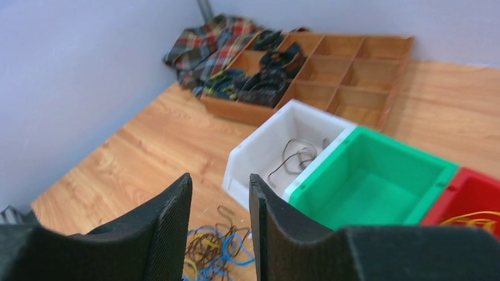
(1) Horizontal direction for moving the glossy red plastic bin at (466, 206) to the wooden divider tray at (344, 82)? (left/right)
Solution: Left
(2) For reaching the wooden divider tray at (344, 82), does the glossy red plastic bin at (466, 206) go up or down in the picture?
Solution: Up
(3) which way from the gripper is the white bin at (300, 122) in the image, left or right?
Solution: Right
(4) Looking at the frame, which way is the glossy red plastic bin at (466, 206) from the white bin at (300, 122), up or down?
Solution: Down
(5) How does the glossy red plastic bin at (466, 206) compare with the wooden divider tray at (344, 82) in distance from the camera? Answer closer or farther.
Solution: Closer
(6) If a person carried the glossy red plastic bin at (466, 206) to the white bin at (300, 122), would they be moving it farther from the camera or closer to the camera?
Solution: Farther
